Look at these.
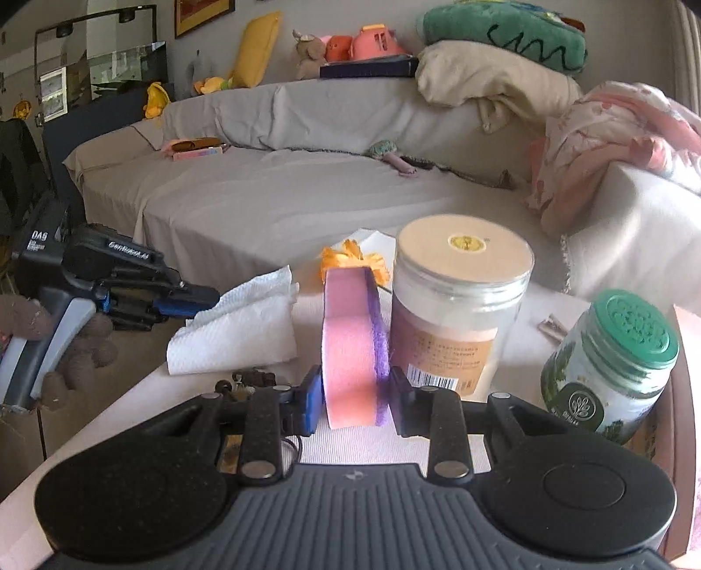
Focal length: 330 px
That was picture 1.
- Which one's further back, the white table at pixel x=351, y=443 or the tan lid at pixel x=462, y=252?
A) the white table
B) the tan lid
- A
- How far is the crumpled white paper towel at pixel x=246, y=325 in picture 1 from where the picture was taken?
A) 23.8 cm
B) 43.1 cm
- A
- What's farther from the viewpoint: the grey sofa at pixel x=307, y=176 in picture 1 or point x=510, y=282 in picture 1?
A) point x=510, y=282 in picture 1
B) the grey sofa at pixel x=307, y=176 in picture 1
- B
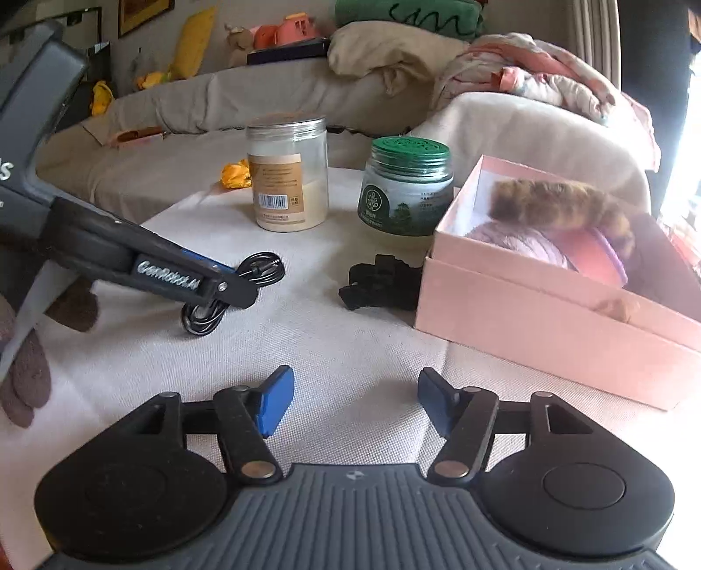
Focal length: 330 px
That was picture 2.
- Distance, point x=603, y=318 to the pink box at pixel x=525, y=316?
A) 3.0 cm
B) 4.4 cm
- B
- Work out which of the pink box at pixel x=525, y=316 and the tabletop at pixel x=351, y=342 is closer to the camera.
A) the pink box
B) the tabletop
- A
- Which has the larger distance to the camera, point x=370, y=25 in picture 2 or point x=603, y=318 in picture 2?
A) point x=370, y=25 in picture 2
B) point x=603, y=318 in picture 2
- A
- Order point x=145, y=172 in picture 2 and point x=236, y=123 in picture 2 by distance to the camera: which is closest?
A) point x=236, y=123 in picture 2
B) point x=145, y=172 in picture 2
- B
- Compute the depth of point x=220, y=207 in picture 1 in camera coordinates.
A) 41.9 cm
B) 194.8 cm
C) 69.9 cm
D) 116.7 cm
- C
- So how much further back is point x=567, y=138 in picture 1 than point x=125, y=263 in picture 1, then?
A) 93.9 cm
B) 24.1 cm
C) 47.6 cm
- B
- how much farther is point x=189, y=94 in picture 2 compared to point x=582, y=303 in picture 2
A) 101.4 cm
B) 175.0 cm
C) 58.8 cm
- A
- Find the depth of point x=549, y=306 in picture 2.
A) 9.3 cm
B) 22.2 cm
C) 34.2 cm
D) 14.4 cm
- D
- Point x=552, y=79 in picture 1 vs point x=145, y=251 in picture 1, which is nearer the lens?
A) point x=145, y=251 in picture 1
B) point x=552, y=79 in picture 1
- A
